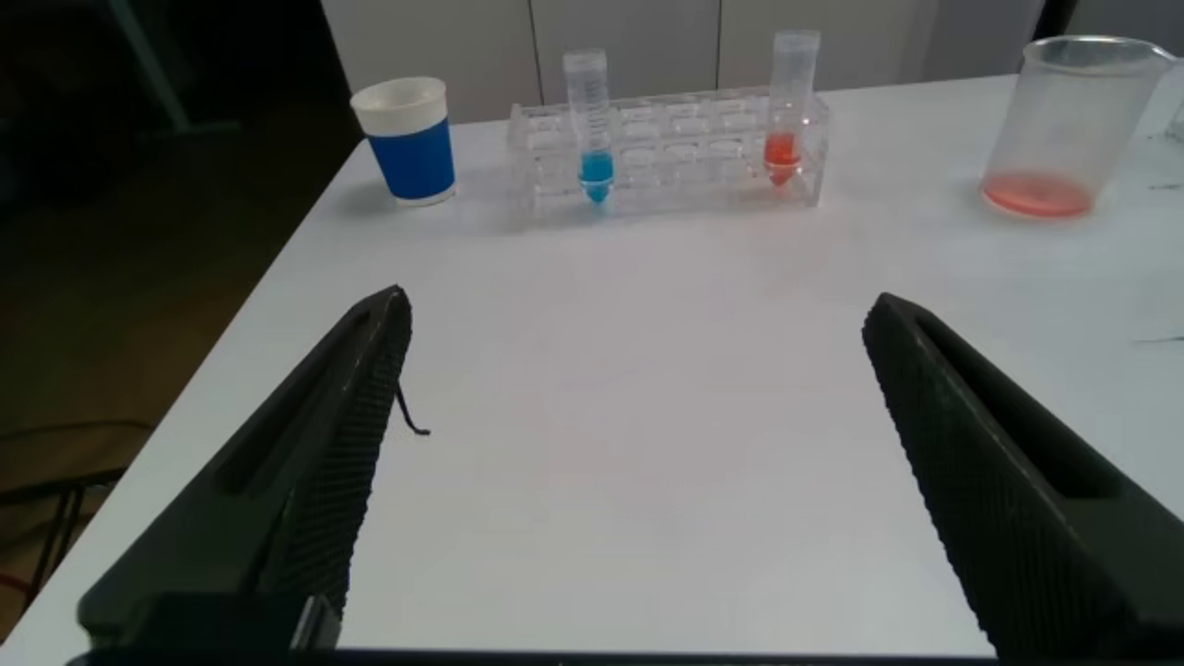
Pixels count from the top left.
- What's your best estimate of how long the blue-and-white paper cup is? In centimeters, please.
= 10.9
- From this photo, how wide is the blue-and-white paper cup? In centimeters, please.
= 6.2
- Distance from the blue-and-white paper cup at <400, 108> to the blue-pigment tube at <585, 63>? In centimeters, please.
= 15.0
